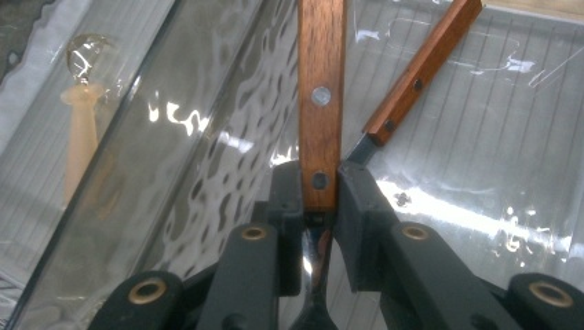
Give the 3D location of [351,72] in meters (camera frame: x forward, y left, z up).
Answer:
(0.178, -0.036, 0.055)

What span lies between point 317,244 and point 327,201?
14 mm

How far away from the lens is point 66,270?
0.104 metres

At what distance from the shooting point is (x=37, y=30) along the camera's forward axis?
215mm

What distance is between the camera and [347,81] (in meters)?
0.177

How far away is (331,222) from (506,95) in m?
0.135

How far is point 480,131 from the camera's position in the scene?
0.157m

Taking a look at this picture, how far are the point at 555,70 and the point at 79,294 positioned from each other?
0.814 feet

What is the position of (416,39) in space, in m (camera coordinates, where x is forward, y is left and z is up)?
(0.177, -0.074, 0.075)

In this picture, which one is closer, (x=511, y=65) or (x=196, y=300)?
(x=196, y=300)

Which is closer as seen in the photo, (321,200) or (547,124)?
(321,200)

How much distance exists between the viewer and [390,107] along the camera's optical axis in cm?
15.3

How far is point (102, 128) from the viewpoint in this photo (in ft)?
0.621

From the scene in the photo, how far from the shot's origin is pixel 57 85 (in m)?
0.213

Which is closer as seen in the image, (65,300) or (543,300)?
(543,300)

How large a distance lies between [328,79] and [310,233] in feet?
0.150

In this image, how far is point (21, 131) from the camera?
208 mm

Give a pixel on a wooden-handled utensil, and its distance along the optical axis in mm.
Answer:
(320, 68), 80 mm
